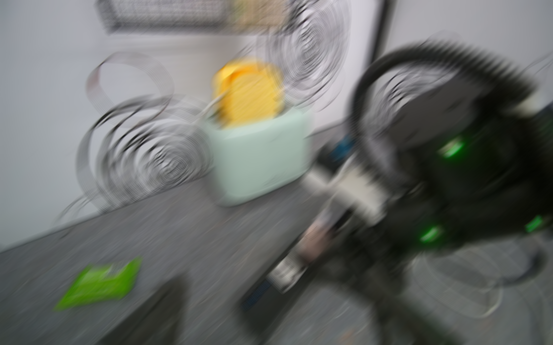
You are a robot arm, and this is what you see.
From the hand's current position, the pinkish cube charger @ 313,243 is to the right.
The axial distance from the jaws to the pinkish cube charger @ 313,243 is 13.0 centimetres.
